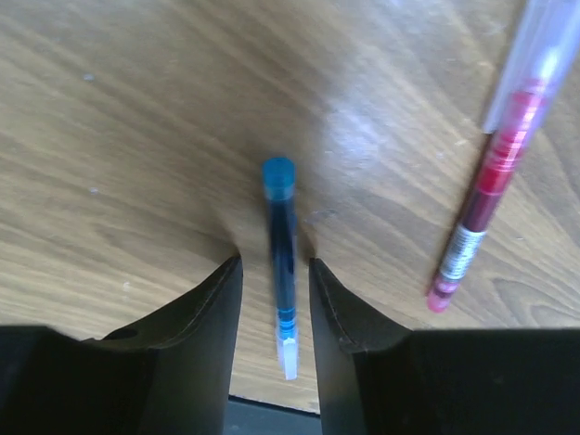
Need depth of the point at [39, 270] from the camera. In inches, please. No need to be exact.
approx. 6 inches
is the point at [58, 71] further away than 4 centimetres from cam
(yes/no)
yes
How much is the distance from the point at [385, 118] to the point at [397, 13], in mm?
approx. 29 millimetres
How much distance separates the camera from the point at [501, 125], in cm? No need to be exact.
approx. 11 centimetres
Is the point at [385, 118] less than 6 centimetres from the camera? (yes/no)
no
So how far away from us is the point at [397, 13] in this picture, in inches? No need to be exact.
approx. 3 inches
